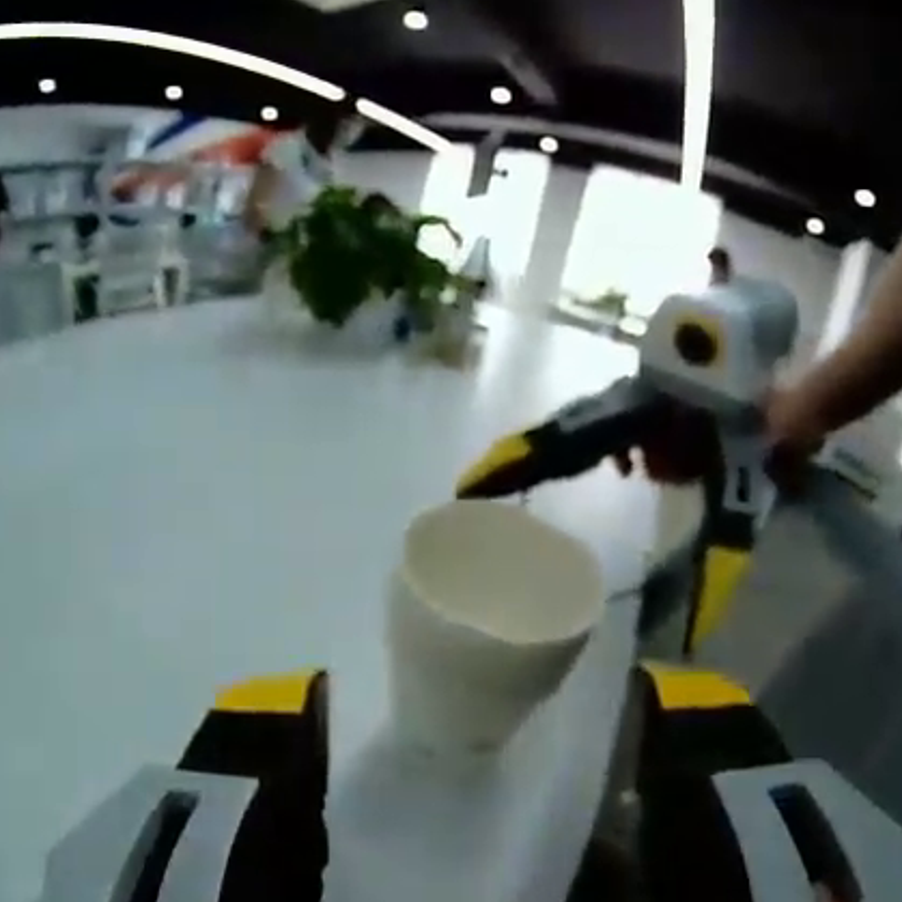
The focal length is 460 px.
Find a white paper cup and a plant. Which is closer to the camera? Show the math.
White paper cup: at (457, 664), depth ~ 13.0 cm
Plant: at (351, 250), depth ~ 66.0 cm
Depths: 13.0 < 66.0
Closer to the camera: white paper cup
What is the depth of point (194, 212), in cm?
359.6
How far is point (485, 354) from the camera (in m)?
1.002
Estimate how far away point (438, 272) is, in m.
0.738
